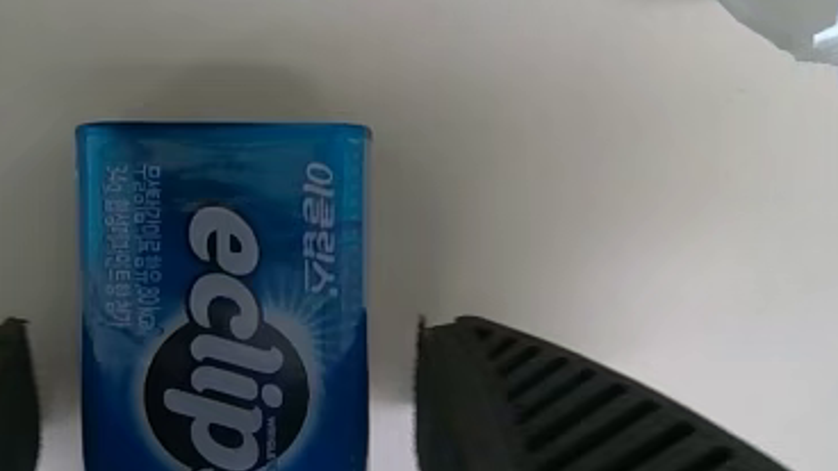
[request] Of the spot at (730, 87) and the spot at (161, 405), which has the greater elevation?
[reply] The spot at (161, 405) is higher.
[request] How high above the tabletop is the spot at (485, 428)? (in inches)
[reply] Its height is 2.1 inches.
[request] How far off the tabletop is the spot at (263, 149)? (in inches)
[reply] Its height is 1.5 inches.
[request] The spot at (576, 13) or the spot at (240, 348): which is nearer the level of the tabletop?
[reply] The spot at (576, 13) is lower.
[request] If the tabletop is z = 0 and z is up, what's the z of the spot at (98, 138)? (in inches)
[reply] It's 1.4 inches up.
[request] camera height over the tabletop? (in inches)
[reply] It's 5.6 inches up.
